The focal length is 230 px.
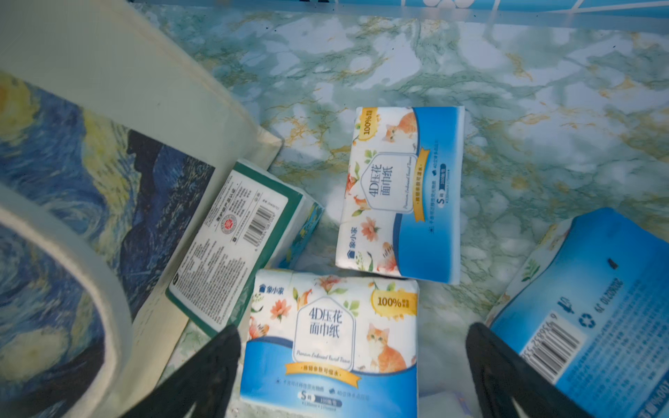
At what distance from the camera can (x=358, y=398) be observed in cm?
15.6

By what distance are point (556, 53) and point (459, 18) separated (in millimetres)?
116

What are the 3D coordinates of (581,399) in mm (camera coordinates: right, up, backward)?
(132, -104, -132)

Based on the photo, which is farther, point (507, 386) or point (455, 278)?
point (455, 278)

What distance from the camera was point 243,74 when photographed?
1.117ft

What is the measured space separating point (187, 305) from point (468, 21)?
42.4 centimetres

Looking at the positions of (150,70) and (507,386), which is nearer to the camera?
(507,386)

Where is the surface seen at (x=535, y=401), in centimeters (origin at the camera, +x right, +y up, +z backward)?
(4.9, -4.8, -6.1)

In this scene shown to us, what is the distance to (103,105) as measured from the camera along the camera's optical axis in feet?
0.48

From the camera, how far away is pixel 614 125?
22.7cm

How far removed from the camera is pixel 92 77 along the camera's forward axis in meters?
0.14

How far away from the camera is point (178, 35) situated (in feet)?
1.28

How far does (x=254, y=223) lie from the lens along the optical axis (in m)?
0.21

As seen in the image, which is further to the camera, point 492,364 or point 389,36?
point 389,36

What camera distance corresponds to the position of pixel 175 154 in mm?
192

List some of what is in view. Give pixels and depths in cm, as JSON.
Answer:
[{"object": "blue-and-white cat-print pack", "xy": [333, 340], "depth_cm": 16.6}]

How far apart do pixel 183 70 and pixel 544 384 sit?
0.863 ft

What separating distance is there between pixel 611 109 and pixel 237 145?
1.247 feet
